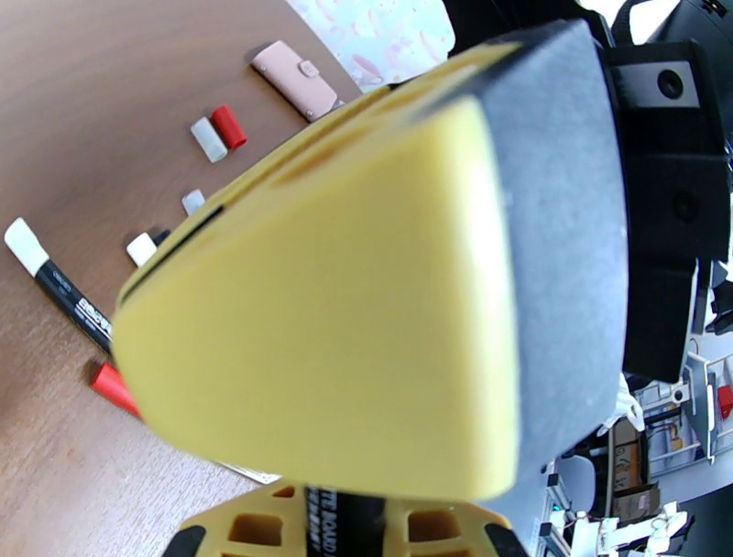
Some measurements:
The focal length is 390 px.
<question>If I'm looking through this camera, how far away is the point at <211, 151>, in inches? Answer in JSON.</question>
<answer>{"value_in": 10.8}</answer>
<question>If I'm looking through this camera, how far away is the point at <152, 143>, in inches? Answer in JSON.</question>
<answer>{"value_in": 9.6}</answer>
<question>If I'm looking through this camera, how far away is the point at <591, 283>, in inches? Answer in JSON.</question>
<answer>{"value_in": 1.3}</answer>
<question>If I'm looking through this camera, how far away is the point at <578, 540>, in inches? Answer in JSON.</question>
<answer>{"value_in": 25.3}</answer>
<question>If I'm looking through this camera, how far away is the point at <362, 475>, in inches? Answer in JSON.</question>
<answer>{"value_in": 1.2}</answer>
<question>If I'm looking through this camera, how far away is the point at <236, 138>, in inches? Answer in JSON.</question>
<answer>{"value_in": 11.5}</answer>
